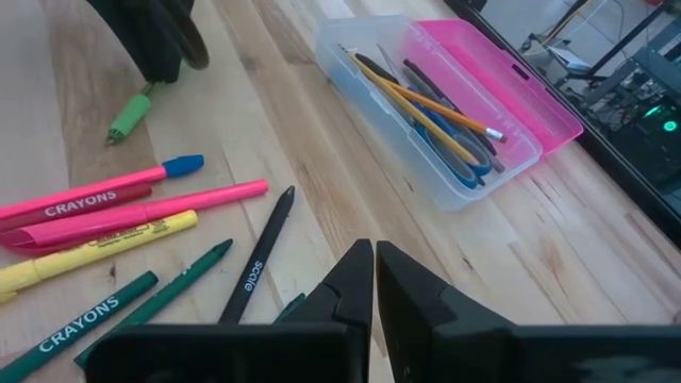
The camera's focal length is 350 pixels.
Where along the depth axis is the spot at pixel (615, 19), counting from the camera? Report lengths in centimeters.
~276.9 cm

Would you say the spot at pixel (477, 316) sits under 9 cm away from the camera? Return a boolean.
True

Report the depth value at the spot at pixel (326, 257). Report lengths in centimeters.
~22.4 cm

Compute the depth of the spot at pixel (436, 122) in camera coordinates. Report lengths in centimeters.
~31.9 cm

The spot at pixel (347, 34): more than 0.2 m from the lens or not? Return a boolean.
True

